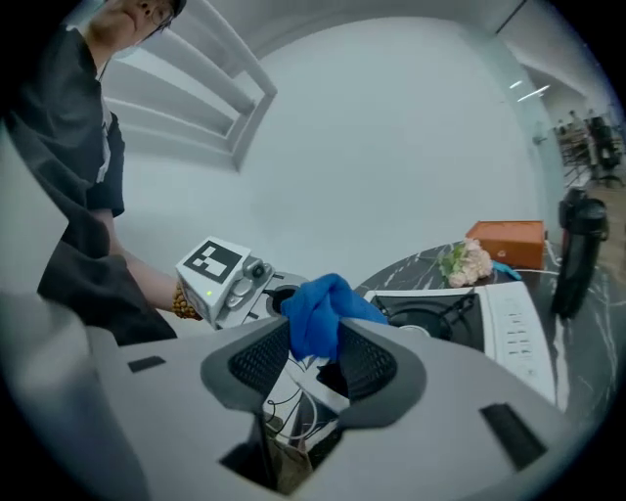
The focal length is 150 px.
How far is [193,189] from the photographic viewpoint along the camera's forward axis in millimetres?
685

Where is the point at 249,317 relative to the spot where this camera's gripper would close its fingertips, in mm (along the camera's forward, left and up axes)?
(44, 64, -25)

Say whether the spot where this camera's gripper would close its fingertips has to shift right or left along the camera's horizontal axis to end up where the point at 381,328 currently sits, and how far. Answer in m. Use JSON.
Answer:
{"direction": "right", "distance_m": 0.046}

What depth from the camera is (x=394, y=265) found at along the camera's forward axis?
574mm

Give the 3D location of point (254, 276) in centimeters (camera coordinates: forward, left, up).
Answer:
(17.7, 7.3, -3.5)

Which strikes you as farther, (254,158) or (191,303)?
(254,158)

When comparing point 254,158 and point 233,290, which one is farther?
point 254,158

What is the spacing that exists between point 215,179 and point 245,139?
37.9 cm

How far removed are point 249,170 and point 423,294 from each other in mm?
1149

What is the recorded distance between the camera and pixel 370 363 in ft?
0.203

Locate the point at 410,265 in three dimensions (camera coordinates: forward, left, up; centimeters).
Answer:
(51.3, -37.7, -6.7)

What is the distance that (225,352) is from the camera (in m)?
0.052

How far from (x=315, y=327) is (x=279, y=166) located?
0.985 metres

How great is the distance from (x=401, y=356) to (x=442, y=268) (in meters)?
0.489

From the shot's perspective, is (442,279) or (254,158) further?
(254,158)

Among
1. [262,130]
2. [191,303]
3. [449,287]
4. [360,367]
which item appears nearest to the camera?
[360,367]

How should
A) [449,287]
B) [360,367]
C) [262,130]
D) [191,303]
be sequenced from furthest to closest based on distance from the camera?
[262,130] → [449,287] → [191,303] → [360,367]

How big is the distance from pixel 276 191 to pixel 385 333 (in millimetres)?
980

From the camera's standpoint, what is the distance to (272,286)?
187mm

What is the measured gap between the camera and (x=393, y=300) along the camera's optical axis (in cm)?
27.5

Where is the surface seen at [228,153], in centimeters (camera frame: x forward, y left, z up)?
(93.2, 65.1, 73.3)

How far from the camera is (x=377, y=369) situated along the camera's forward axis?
0.056 metres

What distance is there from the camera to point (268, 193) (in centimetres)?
93.0

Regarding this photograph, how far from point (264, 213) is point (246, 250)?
0.864 m

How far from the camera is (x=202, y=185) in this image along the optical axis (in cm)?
74.4

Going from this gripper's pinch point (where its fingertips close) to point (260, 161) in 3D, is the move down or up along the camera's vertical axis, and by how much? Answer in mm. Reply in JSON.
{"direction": "up", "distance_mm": 641}

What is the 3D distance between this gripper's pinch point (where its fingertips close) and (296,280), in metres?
0.096
